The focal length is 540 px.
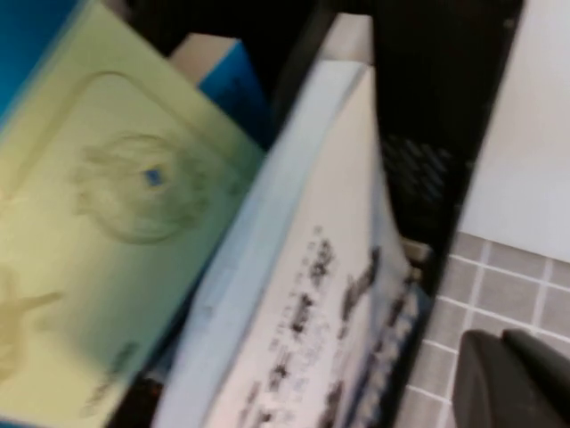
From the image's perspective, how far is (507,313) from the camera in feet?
1.52

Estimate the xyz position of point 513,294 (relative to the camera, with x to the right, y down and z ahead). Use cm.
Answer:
(19.8, 5.9, 46.8)

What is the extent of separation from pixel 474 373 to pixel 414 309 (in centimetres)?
34.0

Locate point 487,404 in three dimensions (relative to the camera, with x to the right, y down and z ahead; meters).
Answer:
(0.034, 0.030, 0.091)

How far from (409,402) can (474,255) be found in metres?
0.14

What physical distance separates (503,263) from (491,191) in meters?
0.08

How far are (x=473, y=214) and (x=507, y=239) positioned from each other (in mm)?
41

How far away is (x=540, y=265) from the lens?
476mm

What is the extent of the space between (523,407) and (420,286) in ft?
1.20

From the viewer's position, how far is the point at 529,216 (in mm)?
435

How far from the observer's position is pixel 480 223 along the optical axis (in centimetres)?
47.7

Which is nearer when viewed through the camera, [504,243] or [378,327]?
[378,327]

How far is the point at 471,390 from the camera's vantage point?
10.7 cm

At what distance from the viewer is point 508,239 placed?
18.86 inches

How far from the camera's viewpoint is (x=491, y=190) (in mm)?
431

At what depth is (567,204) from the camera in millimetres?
403

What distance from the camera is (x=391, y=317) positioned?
0.39 meters

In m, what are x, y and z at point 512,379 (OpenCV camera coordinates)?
(0.039, 0.026, 0.092)

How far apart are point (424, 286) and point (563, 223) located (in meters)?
0.12
